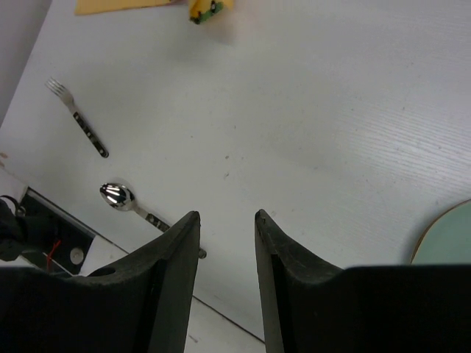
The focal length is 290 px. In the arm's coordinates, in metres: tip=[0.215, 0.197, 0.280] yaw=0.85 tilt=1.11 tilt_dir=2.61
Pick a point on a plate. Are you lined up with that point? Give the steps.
Plate: pixel (449, 235)
Where the gripper would land if it went straight down: (300, 228)
Gap right in the image ≈ 0.164 m
Gap up in the image ≈ -0.011 m
Image right, in the arm's axes = (cos(yaw), sin(yaw)) = (cos(0.85), sin(0.85)) = (0.660, 0.751)
Image up, in the arm's axes = (-sin(yaw), cos(yaw)) = (-0.751, 0.660)
Move = gap right · image right + gap up · image up = 0.164 · (0.660, 0.751) + (-0.011) · (-0.751, 0.660) = (0.117, 0.116) m
New position = tip + move = (0.215, 0.197) + (0.117, 0.116) = (0.332, 0.313) m
Length of the move = √(0.117² + 0.116²) = 0.165 m
Lined up (within 0.02 m)? 0.165 ≥ 0.02, so no
